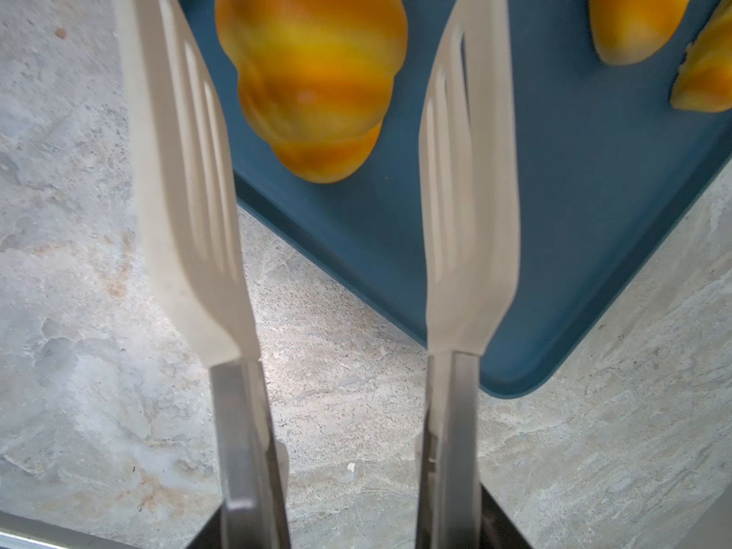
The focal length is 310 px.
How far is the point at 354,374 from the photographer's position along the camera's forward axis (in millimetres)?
185

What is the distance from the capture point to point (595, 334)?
0.23 m

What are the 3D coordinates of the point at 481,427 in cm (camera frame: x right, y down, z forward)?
(8.2, 10.4, 22.0)

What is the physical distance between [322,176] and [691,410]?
1.206 feet

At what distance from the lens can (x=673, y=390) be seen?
264 mm

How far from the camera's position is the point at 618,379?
24.5 cm

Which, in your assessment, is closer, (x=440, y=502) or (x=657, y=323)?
(x=440, y=502)

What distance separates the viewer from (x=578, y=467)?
0.26 meters

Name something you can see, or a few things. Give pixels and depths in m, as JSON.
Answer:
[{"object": "striped croissant", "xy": [314, 72], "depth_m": 0.102}]

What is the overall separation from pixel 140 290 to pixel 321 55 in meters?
0.13

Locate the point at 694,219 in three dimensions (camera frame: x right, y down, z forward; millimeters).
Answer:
(225, -34, 227)

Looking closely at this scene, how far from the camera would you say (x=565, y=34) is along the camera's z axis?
0.551 ft

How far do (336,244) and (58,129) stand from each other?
0.407 feet

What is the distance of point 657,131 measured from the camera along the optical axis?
195mm

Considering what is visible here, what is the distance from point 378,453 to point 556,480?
0.17m

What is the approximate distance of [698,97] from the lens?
7.09 inches

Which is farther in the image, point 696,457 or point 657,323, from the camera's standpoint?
point 696,457

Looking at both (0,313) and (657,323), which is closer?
(0,313)
